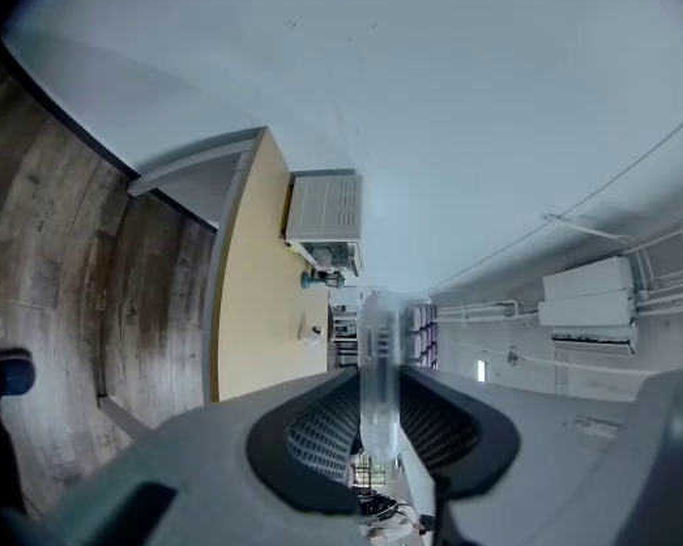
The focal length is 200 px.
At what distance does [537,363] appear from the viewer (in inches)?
78.87

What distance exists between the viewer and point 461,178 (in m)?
0.633

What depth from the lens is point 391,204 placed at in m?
0.876

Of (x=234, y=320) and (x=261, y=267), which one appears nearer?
(x=234, y=320)

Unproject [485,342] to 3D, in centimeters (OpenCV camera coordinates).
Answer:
(322.6, 162.5, 361.6)

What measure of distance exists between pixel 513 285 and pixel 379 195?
3.174m

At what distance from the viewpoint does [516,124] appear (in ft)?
1.147

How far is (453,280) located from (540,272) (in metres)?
1.292

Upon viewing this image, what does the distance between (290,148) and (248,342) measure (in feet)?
1.956

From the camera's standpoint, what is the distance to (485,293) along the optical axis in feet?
10.898

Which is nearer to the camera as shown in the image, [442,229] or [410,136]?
[410,136]

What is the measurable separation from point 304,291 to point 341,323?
4721 mm

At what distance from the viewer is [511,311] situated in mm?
1938

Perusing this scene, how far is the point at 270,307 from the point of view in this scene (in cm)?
59.8

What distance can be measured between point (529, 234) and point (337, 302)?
266.9 centimetres

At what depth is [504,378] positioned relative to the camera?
2742 millimetres

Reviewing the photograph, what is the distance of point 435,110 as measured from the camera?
395 mm

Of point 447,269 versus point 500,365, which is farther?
point 500,365

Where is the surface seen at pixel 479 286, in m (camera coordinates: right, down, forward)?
(2.598, 0.263, 3.155)

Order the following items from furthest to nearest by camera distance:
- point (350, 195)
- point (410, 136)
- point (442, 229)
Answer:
point (442, 229)
point (350, 195)
point (410, 136)

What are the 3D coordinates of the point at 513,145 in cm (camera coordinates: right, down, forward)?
(53.8, -42.1, 42.1)

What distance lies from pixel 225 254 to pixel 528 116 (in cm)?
86.5

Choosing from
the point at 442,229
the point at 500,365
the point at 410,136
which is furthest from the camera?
the point at 500,365
